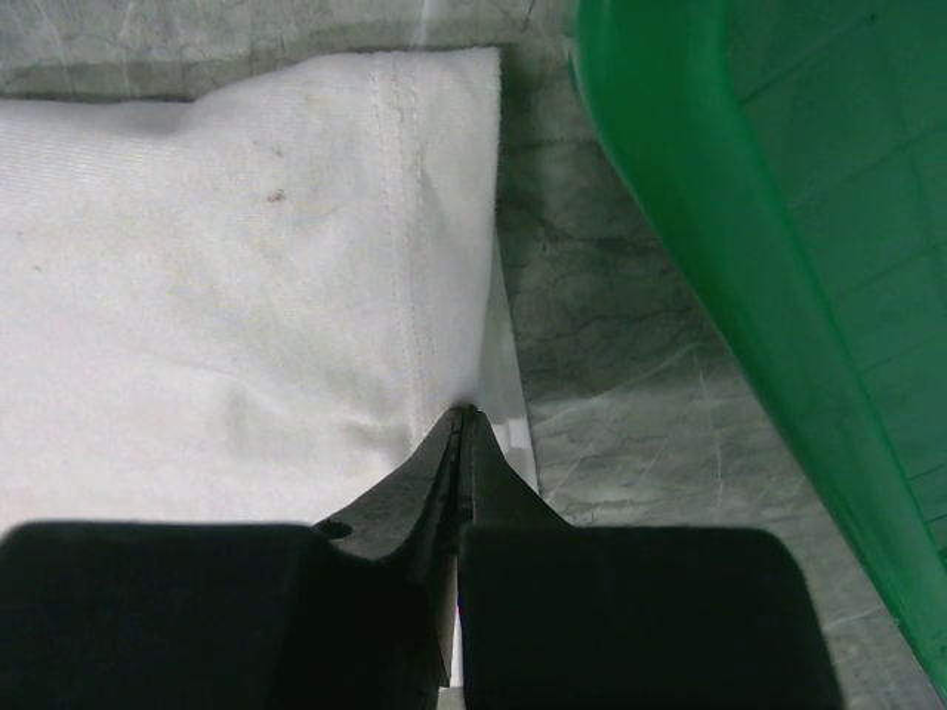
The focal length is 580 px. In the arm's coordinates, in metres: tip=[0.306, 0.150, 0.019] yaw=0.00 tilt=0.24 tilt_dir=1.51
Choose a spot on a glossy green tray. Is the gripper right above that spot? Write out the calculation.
Glossy green tray: at (710, 222)
Going straight down, the gripper lands at: (465, 402)
Gap right in the picture ≈ 0.027 m
Gap up in the picture ≈ 0.080 m
Picture right, in the arm's axes = (cos(yaw), sin(yaw)) = (cos(0.00), sin(0.00)) = (1.000, 0.000)
Picture up, in the arm's axes = (-sin(yaw), cos(yaw)) = (0.000, 1.000)
Move = gap right · picture right + gap up · picture up = 0.027 · (1.000, 0.000) + 0.080 · (0.000, 1.000) = (0.027, 0.080) m
Goal = tip + move = (0.306, 0.150) + (0.027, 0.080) = (0.333, 0.230) m
Length of the move = √(0.027² + 0.080²) = 0.084 m
Lined up (within 0.02 m)? 0.084 ≥ 0.02, so no
